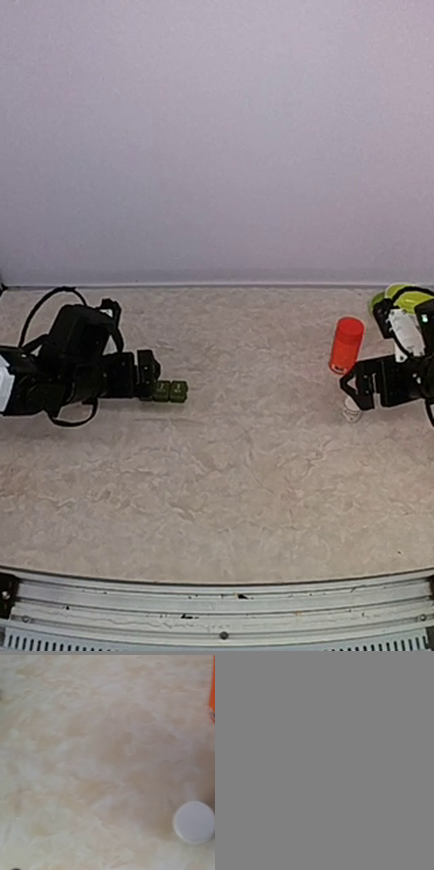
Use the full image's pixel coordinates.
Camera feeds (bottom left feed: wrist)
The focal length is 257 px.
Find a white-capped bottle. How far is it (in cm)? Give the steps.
Location: (195, 821)
Endpoints: (179, 807), (210, 838)
Size in pixels = sqrt((210 - 179)**2 + (838 - 807)**2) = 44 px
Real size ~ 3.2 cm
Distance from the camera = focal length * real size / size in pixels = 257 * 3.2 / 44 = 18.7 cm
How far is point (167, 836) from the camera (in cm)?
23.1
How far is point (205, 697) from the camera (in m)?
0.28
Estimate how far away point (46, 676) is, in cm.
33.5
